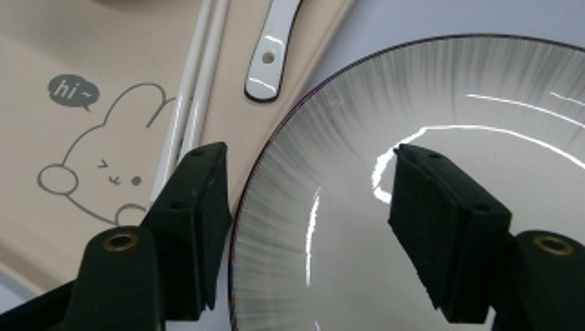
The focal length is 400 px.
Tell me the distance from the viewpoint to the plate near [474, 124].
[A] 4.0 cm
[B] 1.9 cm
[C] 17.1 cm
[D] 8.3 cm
[C]
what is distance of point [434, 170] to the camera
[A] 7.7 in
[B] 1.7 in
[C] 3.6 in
[C]
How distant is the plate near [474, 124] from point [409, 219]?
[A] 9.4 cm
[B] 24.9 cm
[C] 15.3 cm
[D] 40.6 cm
[A]
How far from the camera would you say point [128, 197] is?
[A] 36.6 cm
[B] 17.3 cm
[B]
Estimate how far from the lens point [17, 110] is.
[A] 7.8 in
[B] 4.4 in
[A]
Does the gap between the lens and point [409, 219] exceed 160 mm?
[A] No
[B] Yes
[A]
